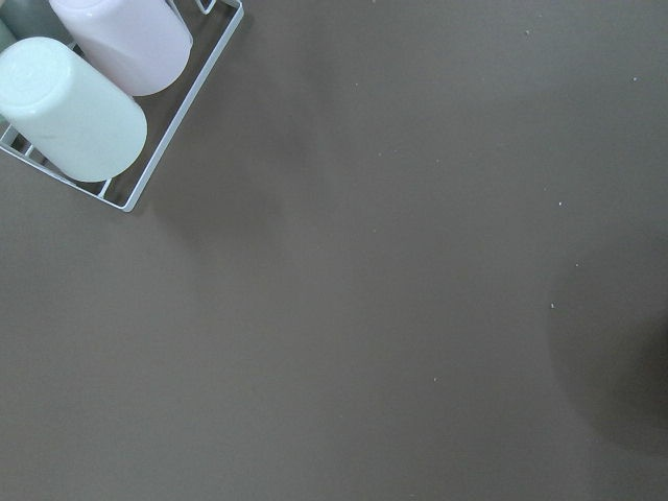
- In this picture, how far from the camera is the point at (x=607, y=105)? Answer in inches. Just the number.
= 18.8
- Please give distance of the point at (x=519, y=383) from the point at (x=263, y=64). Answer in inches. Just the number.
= 15.1
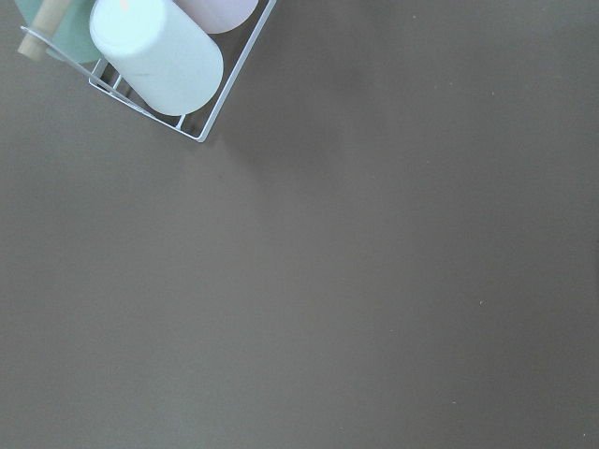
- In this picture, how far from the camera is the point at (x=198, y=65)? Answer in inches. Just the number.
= 12.7
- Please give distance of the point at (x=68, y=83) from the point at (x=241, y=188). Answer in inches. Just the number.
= 8.2
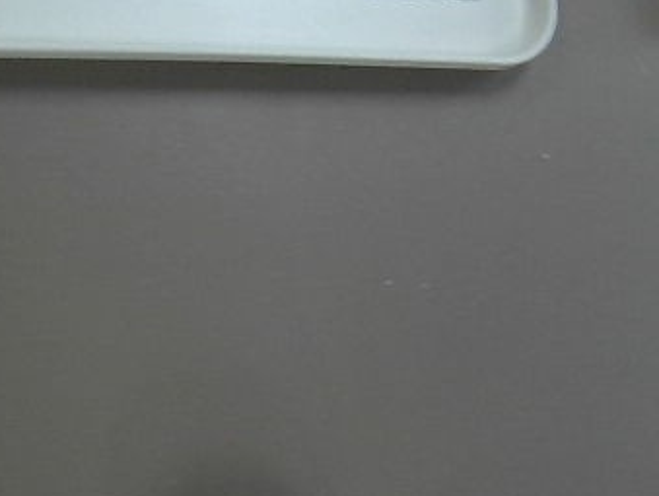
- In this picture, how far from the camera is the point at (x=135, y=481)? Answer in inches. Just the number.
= 11.9
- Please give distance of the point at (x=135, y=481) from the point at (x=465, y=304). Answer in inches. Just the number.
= 6.0
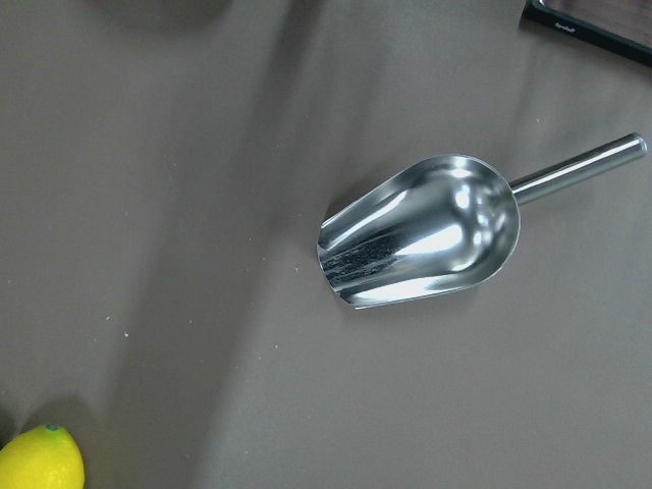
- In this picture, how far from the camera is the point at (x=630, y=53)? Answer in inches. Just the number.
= 14.5
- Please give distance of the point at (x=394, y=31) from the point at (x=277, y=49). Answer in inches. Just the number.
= 3.7
